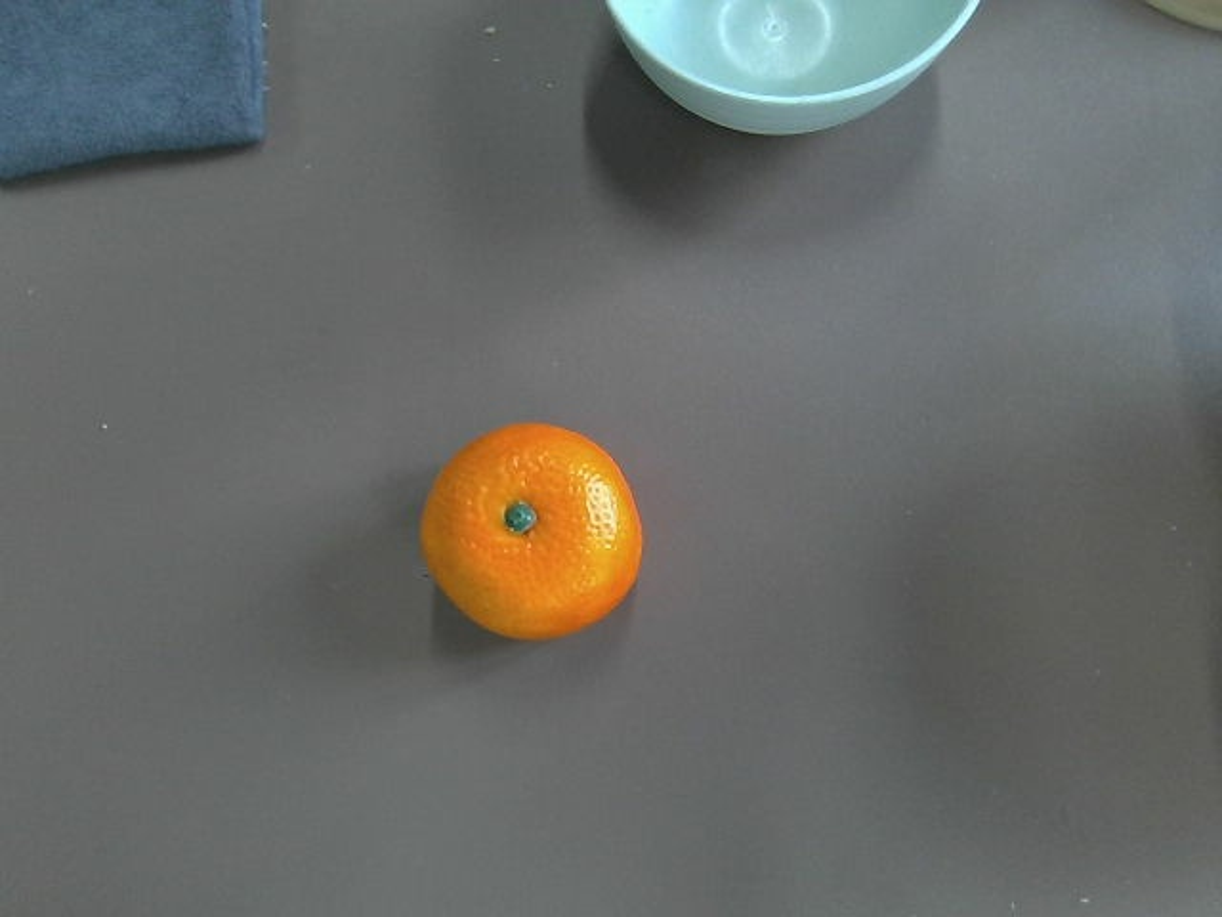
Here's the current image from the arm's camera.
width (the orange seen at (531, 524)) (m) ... 0.067
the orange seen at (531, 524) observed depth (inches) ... 10.6
